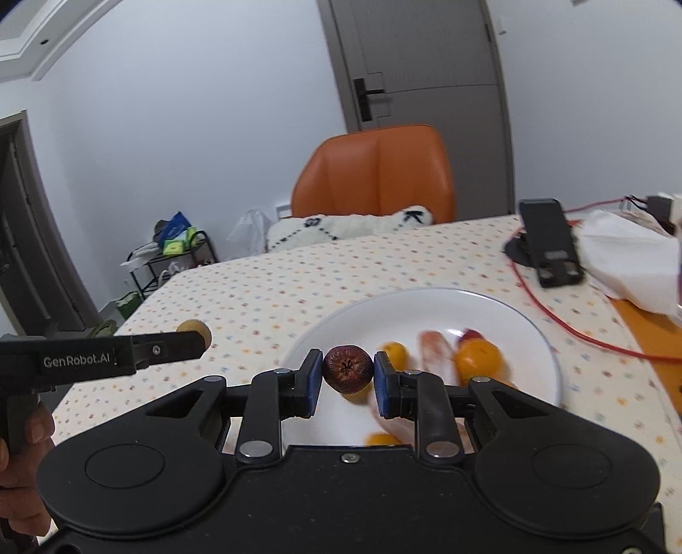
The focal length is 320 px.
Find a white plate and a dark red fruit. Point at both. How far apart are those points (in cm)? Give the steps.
White plate: pixel (391, 316), depth ≈ 29.5 cm
Dark red fruit: pixel (346, 366), depth ≈ 12.7 cm
Gap across the image ≈ 4.0 cm
Depth gap = 29.5 - 12.7 = 16.8 cm
Total distance = sqrt(gap across the image^2 + depth gap^2) = sqrt(4.0^2 + 16.8^2) = 17.3 cm
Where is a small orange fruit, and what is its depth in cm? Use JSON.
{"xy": [477, 356], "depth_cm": 21.1}
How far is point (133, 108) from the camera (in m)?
1.481
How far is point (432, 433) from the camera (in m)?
0.064
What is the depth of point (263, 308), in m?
0.412
